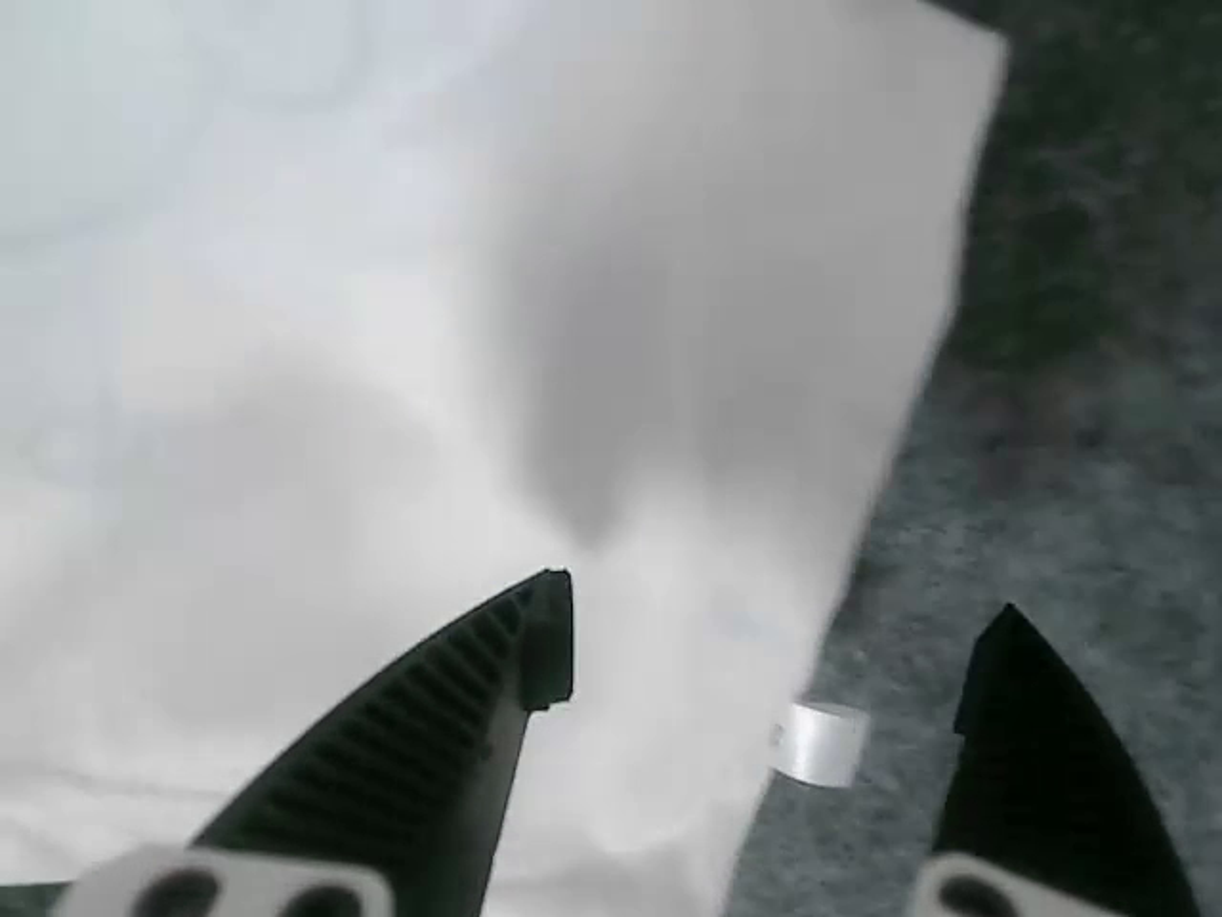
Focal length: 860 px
Width-wise, the small white tag seen at (821,742) comes in at 1.5 centimetres.
Along the camera's viewing axis, the white shirt seen at (442,325) is 14.4 centimetres out.
